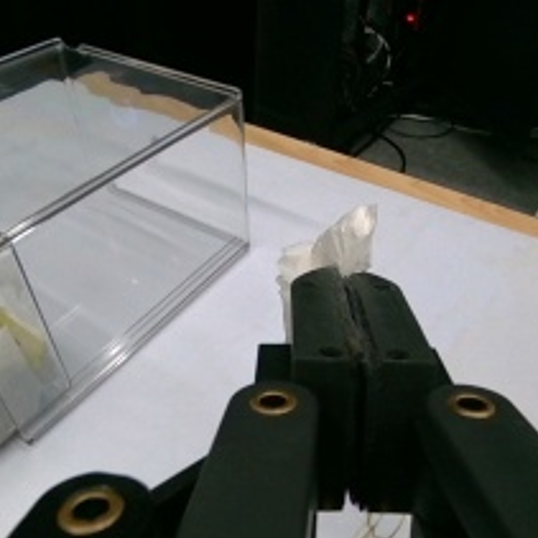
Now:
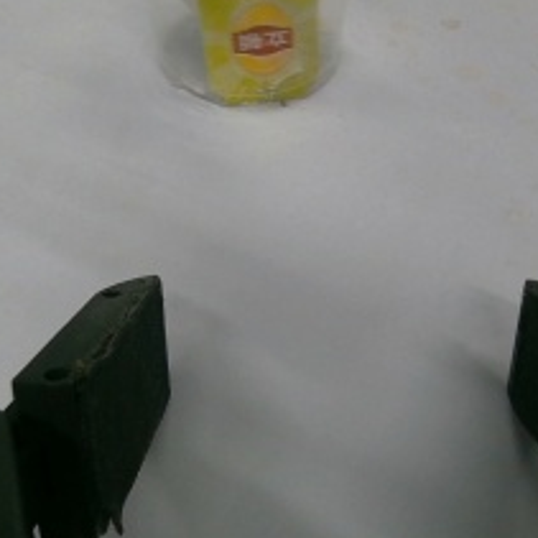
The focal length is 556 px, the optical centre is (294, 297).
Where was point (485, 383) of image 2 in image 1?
out of view
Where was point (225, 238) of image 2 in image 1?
out of view
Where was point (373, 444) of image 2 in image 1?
out of view
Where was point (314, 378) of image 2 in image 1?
out of view
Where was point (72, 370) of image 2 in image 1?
on the gripper
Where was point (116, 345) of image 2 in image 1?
on the gripper
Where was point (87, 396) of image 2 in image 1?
on the gripper
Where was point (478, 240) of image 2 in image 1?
out of view
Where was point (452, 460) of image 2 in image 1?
out of view
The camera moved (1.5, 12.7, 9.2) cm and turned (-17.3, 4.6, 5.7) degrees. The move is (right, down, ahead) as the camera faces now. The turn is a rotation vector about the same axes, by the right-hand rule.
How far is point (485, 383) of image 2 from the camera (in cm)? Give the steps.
In image 1: out of view, so can't triangulate
Estimated depth ≈ 10.6 cm
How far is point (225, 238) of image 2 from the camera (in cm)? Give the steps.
In image 1: out of view, so can't triangulate
Estimated depth ≈ 12.1 cm
